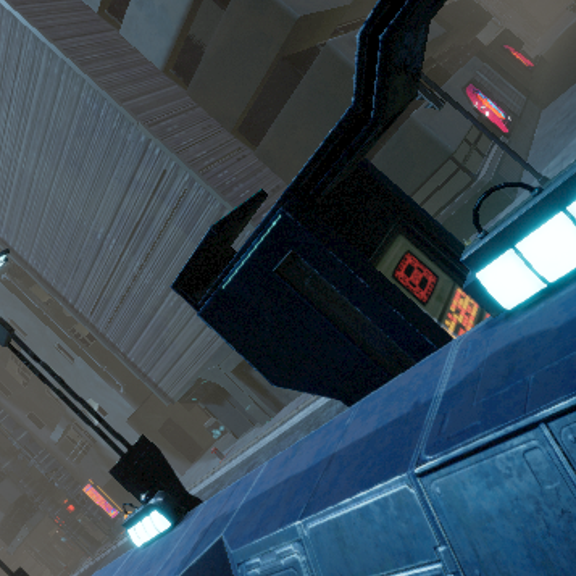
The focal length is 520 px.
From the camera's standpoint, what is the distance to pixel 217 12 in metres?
15.8

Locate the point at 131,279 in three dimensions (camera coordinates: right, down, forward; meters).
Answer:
(-5.58, -0.27, 17.69)

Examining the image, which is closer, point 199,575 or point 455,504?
point 455,504

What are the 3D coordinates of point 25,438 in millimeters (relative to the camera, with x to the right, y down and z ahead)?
(-15244, 8703, 27681)

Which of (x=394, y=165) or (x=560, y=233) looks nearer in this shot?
(x=560, y=233)

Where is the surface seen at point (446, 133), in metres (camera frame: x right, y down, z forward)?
(4.17, -4.18, 15.05)

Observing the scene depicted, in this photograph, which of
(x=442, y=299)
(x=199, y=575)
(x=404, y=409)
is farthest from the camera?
(x=442, y=299)

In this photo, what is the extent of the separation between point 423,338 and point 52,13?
16504 mm

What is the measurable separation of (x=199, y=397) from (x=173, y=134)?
1029cm

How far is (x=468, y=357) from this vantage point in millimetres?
3079

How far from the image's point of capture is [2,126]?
16.8m

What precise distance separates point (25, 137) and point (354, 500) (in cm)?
1775

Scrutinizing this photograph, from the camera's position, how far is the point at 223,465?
1893cm

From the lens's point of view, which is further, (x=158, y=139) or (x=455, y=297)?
(x=158, y=139)

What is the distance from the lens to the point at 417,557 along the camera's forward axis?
2486mm

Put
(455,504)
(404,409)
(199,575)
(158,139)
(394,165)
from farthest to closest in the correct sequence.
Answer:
1. (394,165)
2. (158,139)
3. (199,575)
4. (404,409)
5. (455,504)

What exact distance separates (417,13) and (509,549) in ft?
10.4

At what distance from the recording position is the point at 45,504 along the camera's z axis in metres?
30.3

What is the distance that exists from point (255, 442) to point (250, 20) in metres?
13.1

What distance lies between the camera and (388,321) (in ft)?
13.8

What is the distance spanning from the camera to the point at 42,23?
14.8 m

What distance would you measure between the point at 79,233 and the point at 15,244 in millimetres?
4049

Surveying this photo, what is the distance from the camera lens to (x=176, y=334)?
18.0 metres
